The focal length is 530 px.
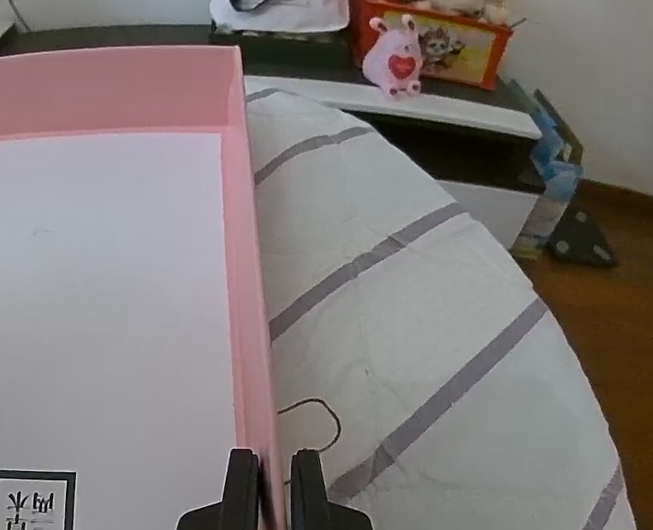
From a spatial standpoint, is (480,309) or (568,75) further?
(568,75)

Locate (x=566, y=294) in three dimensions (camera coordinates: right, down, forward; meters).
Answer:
(0.653, 0.063, 1.325)

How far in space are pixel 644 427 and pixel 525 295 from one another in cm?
117.3

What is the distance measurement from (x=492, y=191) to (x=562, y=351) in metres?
1.006

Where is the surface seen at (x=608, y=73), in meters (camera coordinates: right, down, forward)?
(0.854, -0.598, 1.354)

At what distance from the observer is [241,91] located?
20.9cm

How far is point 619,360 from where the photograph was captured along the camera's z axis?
1.209 meters

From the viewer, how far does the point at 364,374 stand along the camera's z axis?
0.172 m

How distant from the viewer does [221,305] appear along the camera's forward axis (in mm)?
183

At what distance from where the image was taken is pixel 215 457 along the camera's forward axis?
14.3 cm

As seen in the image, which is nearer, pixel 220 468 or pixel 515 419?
pixel 220 468

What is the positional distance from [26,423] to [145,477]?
4.2 cm

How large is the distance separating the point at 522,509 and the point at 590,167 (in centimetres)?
174.3

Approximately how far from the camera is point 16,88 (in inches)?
8.67

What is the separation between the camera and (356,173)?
249mm

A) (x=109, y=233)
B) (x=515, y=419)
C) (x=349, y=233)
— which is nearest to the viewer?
(x=515, y=419)

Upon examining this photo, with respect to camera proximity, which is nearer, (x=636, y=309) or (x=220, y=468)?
(x=220, y=468)

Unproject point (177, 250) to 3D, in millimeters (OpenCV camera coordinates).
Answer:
(-57, -6, 198)

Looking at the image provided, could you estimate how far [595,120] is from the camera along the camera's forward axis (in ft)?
4.851

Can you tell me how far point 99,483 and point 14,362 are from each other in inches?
2.15

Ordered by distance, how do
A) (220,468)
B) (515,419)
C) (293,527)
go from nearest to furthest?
(293,527), (220,468), (515,419)

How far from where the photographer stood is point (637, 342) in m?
1.275

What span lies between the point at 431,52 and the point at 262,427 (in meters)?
1.113
